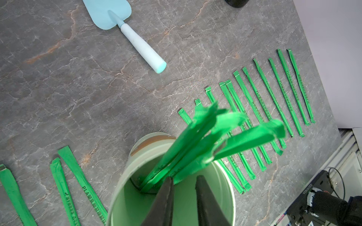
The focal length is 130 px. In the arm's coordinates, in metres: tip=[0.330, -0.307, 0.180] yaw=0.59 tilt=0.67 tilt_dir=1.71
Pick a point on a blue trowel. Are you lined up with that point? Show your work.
Blue trowel: pixel (137, 43)
Where the gripper would land if lowered vertically: (155, 149)
Error right in the picture ≈ -0.041 m
Error up in the picture ≈ 0.181 m
Picture right, in the arm's axes = (cos(yaw), sin(yaw)) = (cos(0.59), sin(0.59)) = (0.831, 0.556)
Picture up, in the arm's axes = (-sin(yaw), cos(yaw)) = (-0.556, 0.831)
Move = error right × picture right + error up × picture up = -0.041 × (0.831, 0.556) + 0.181 × (-0.556, 0.831) = (-0.135, 0.128) m
Target = tip + move = (0.330, -0.307) + (-0.135, 0.128) = (0.195, -0.179) m
Distance to move = √((-0.135)² + 0.128²) = 0.186 m
Lined up (within 0.02 m)? 0.186 ≥ 0.02, so no
